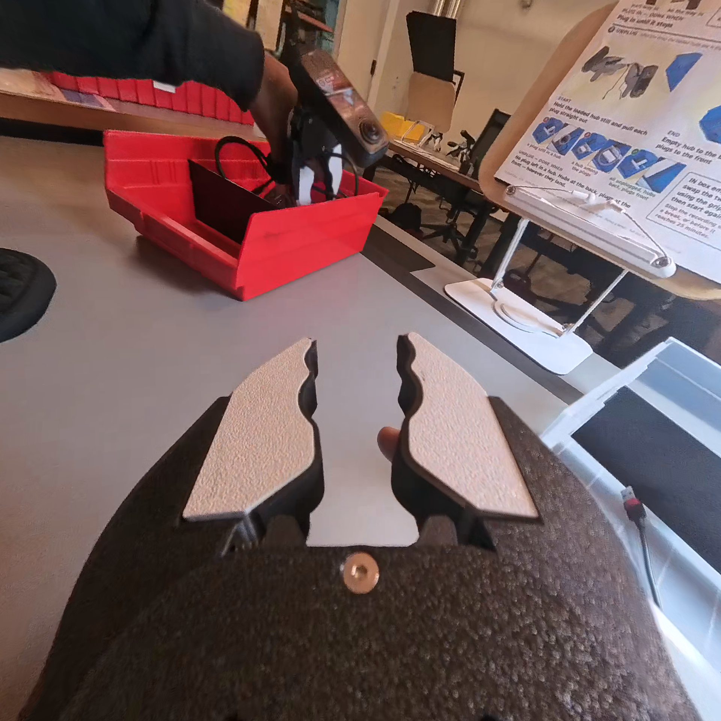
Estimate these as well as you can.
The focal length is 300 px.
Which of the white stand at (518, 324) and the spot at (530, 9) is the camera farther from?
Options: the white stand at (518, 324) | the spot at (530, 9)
the spot at (530, 9)
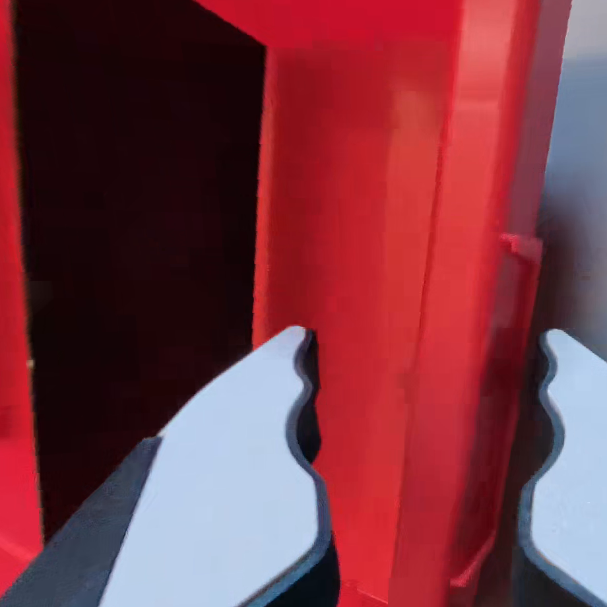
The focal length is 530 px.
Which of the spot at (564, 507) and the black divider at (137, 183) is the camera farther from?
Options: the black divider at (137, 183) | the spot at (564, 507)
the black divider at (137, 183)
